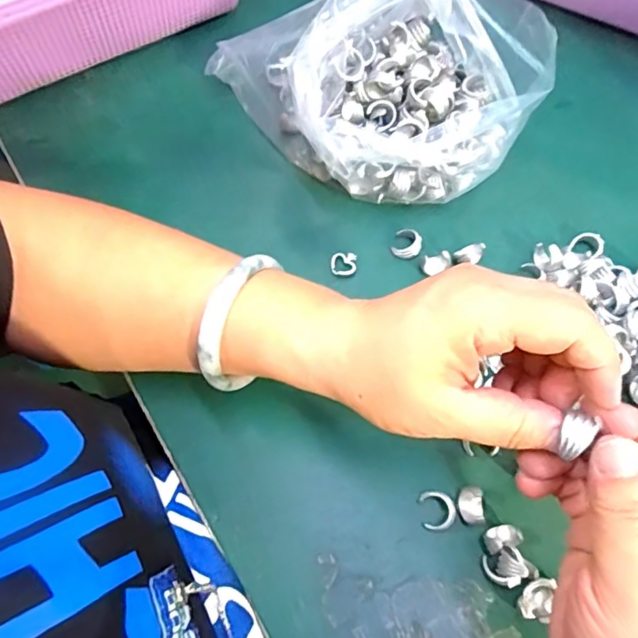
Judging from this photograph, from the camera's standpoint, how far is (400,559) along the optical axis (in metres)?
0.283

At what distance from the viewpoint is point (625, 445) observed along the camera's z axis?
0.625ft

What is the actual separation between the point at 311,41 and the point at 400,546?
29.8 centimetres

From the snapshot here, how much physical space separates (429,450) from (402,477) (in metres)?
0.022

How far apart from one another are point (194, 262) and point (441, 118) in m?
0.194

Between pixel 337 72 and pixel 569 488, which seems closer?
pixel 569 488

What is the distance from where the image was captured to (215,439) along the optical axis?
307 millimetres

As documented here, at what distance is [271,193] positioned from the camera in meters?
0.370

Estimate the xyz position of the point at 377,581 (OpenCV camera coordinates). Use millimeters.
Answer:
(30, 133, 279)

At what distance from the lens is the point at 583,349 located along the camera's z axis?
0.190m

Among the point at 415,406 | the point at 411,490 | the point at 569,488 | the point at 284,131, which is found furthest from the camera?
the point at 284,131

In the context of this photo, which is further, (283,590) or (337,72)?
(337,72)

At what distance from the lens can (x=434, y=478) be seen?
0.296 m

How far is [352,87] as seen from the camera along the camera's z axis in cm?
34.8

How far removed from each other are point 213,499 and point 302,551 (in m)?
0.055

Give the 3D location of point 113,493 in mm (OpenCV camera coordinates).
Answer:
(-72, 61, 196)

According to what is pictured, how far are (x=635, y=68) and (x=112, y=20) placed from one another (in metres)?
0.399

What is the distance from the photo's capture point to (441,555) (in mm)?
283

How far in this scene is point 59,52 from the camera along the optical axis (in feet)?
1.193

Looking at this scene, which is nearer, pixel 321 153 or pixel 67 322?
pixel 67 322

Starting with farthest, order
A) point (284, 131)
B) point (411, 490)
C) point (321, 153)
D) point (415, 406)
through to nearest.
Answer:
point (284, 131)
point (321, 153)
point (411, 490)
point (415, 406)

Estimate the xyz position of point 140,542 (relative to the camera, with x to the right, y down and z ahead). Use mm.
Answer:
(-63, 79, 197)

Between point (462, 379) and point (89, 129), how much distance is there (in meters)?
0.323
